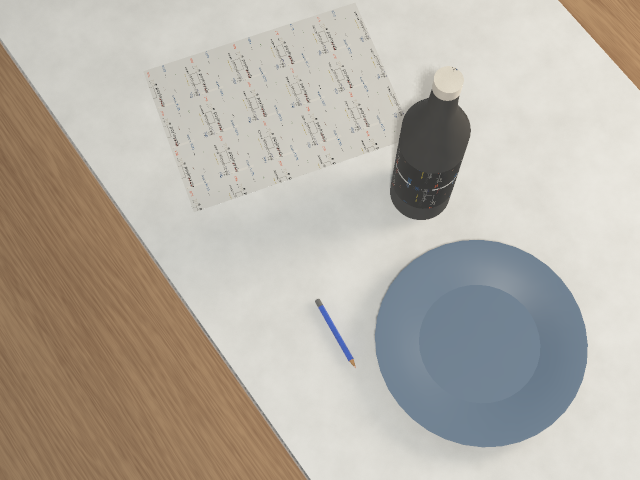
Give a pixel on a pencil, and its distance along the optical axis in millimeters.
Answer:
(335, 332), 1296 millimeters

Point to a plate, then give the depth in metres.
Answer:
(481, 343), 1.295 metres

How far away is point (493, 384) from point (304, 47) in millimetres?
503

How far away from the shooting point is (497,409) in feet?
4.15

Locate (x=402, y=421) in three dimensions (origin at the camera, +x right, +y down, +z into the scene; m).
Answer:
(0.096, 0.212, 1.268)

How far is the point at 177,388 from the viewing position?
6.561 ft

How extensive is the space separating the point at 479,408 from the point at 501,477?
8.2 centimetres

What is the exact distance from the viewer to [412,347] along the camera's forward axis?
1.29 m

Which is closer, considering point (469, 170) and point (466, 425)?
point (466, 425)

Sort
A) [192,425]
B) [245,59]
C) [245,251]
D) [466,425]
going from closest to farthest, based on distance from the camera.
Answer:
[466,425]
[245,251]
[245,59]
[192,425]

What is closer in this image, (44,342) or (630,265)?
(630,265)

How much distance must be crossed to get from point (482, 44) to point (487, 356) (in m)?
0.42

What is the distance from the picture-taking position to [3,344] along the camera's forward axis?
2.02m

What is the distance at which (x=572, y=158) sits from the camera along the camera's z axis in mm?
1380

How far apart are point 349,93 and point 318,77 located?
46 millimetres

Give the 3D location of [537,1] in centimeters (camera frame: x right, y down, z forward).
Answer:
(29.2, -32.0, 145.5)

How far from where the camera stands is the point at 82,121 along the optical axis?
1.39 meters

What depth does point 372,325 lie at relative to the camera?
1306 mm

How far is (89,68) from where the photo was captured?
1417 millimetres
